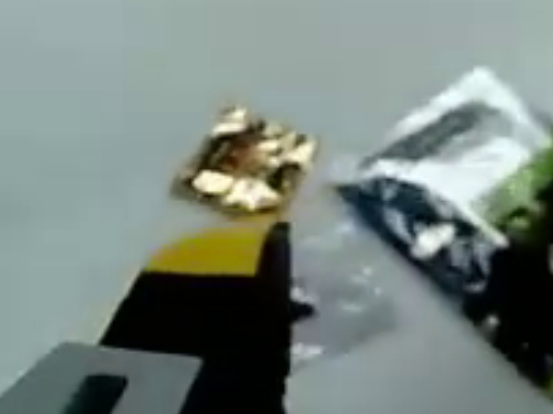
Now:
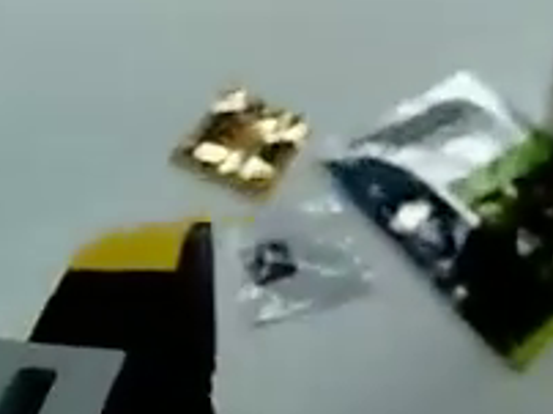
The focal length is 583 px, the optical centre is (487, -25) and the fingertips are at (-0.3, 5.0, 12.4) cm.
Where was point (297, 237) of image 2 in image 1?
[313, 272]
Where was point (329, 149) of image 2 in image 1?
[340, 170]
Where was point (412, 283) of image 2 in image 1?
[439, 314]
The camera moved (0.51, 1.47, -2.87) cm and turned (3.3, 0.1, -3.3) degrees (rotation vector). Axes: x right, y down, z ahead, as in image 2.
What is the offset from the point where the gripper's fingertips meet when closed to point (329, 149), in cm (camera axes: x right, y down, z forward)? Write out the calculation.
Match in image 1: (340, 170)
Lens distortion: significant, but it mostly cancels in the depth
With the camera's turn undone = (340, 170) rotated by (-3.3, -0.1, 3.3) degrees = (324, 199)
Parallax in y = 199 - 149 = 50 px
Pixels from centre = 199 - (-25) = 224 px
Depth = (focal length * move down - pixels from centre * move ahead) / parallax = (583 * 1.47 - 224 * (-2.87)) / 50 = (857.01 - (-642.88)) / 50 = 1499.89 / 50 = 30.0 cm
Right of the camera: about -8.6 cm
Down from the camera: about 9.5 cm
Offset = (right, down, depth) - fingertips = (-8.6, 9.5, 30.0) - (-0.3, 5.0, 12.4) = (-8.3, 4.5, 17.6) cm
Would closing now pinch that exact spot? no
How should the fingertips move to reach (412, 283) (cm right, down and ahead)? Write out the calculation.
Match in image 1: (439, 314)
Lens distortion: too large to triangulate
Depth: about 23.8 cm
Right of the camera: about -3.4 cm
Down from the camera: about 14.0 cm
Offset = (right, down, depth) - fingertips = (-3.4, 14.0, 23.8) - (-0.3, 5.0, 12.4) = (-3.1, 9.0, 11.4) cm
Would closing now pinch that exact spot? no
